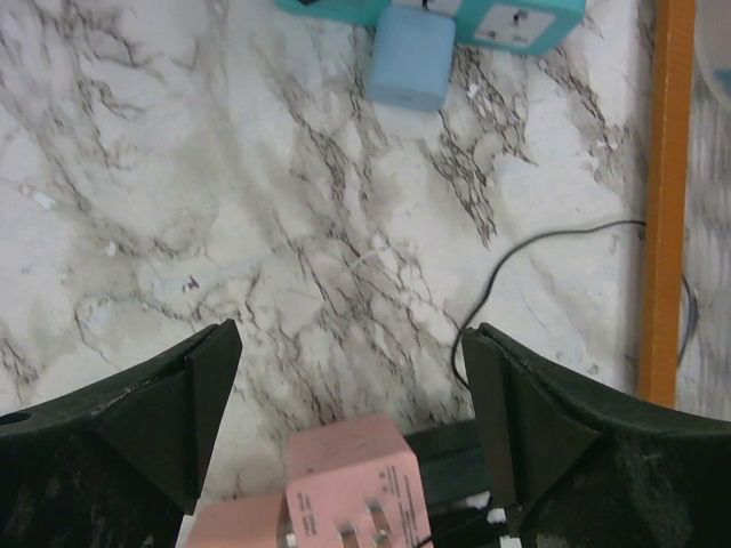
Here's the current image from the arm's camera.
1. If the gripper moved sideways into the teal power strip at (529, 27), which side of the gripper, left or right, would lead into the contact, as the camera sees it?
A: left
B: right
B
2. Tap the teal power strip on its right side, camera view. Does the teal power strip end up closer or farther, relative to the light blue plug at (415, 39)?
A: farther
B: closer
B
